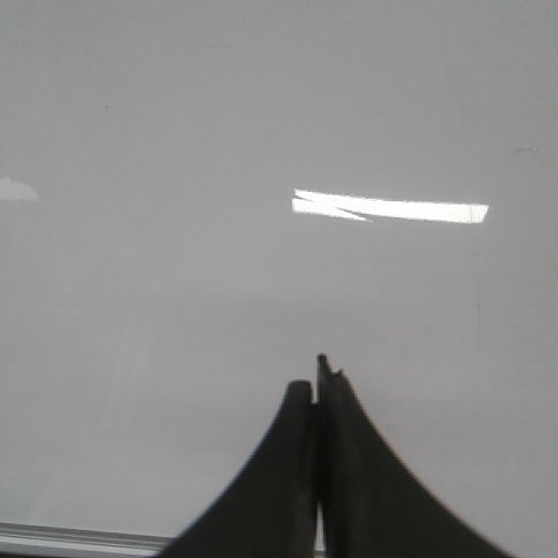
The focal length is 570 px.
Query: Q: in the tool frame, how should the end effector translate to align with the bare board at (174, 116), in m? A rough figure will do. Format: JSON Use signs: + is right and up.
Result: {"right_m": -0.08, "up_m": 0.04}
Query: In tool terms, how much left/right and up/down until the tool tip points at the rail at (47, 536), in m? A rough figure will do. Format: JSON Use signs: + is right and up.
Result: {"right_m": -0.16, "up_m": -0.19}
Query: Along the approach vector, what's the offset from the TCP to the rail at (47, 536), in m? A rough figure will do. Format: JSON
Result: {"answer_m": 0.16}
